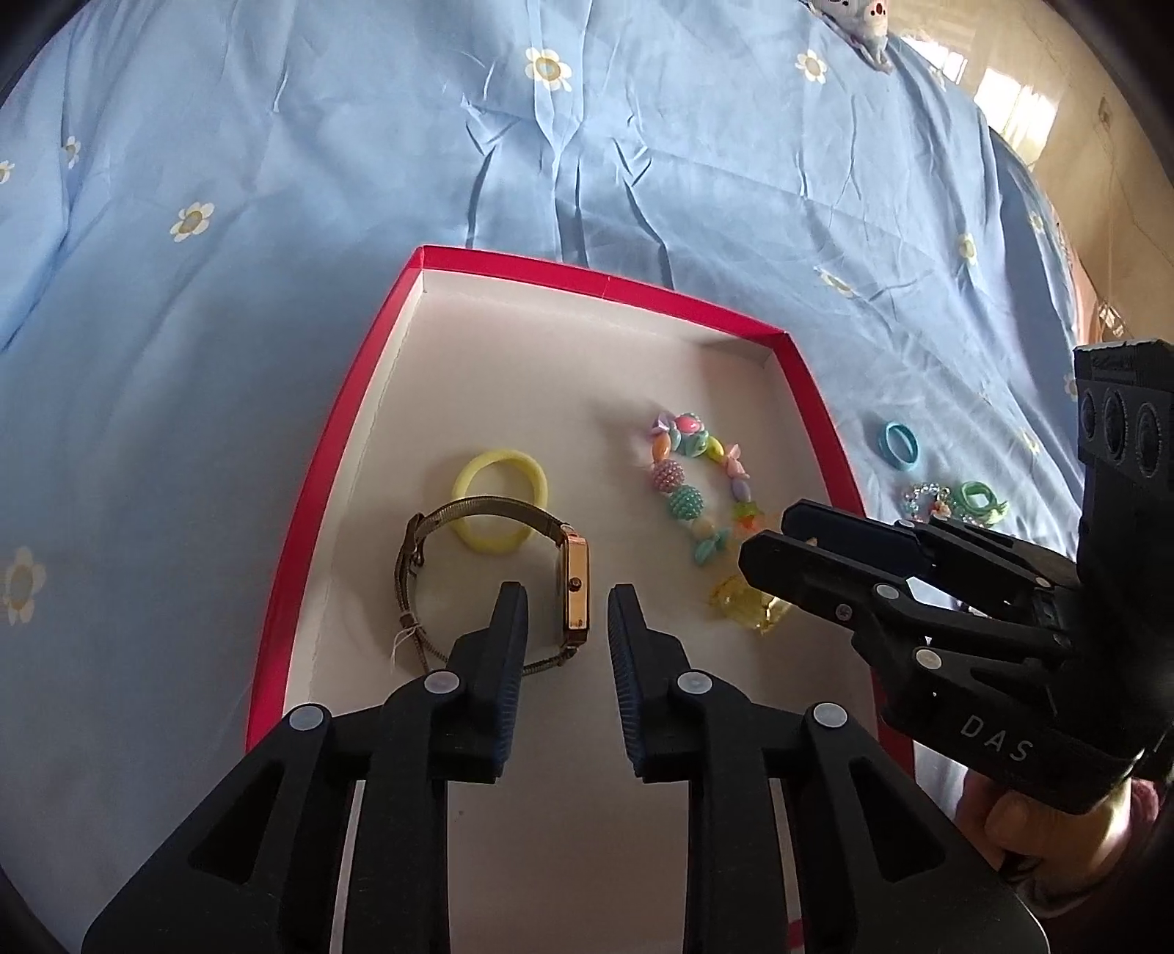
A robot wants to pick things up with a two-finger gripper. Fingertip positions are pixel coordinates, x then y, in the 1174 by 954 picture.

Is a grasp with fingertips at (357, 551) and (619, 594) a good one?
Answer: Yes

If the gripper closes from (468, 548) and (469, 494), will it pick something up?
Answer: Yes

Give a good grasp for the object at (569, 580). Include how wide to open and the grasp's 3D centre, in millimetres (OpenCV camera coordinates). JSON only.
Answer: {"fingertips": [[364, 560], [608, 592]], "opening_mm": 79, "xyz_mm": [-25, 30, 138]}

